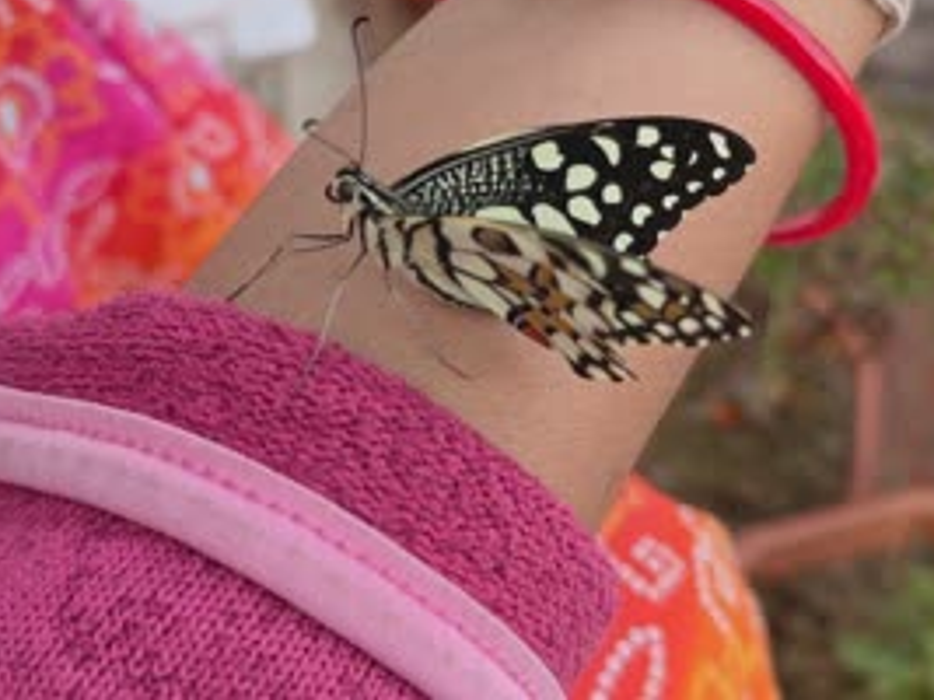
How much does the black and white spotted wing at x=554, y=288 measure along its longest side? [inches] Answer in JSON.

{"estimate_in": 2}

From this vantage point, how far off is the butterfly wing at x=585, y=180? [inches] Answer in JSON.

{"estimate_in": 11}

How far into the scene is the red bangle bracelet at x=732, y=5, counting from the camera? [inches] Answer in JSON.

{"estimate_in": 12}

